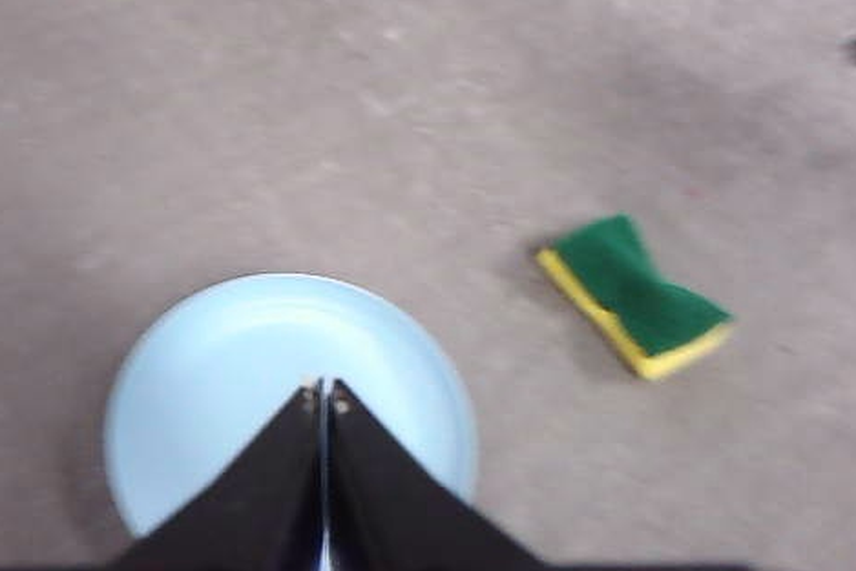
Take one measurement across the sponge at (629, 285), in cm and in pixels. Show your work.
True span ≈ 10.8 cm
Edges: (580, 230), (696, 359)
Span in pixels = √((696 − 580)² + (359 − 230)²) = 173 px
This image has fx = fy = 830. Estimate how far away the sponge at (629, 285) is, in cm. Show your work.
Distance = focal length × true span ÷ span in pixels = 830 × 10.8 ÷ 173 = 51.8 cm
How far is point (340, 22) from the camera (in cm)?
71.9
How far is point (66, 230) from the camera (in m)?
0.563
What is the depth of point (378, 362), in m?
0.515
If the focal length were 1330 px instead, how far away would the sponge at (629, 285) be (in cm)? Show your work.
Distance = focal length × true span ÷ span in pixels = 1330 × 10.8 ÷ 173 = 83.0 cm
